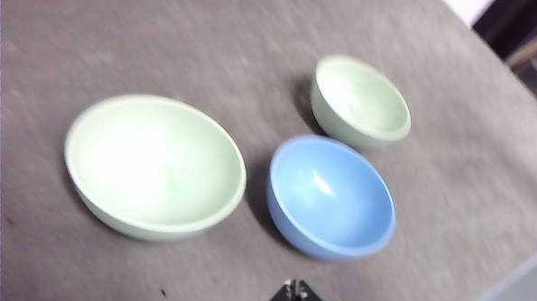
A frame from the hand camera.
[request] Is the horizontal gap from the green bowl located at 157,170 to the left edge bigger than half the image width?
A: yes
B: no
[reply] B
[request] Pushing it toward the image centre, which direction does the green bowl located at 157,170 go: right or left?
A: right
B: left
[reply] A
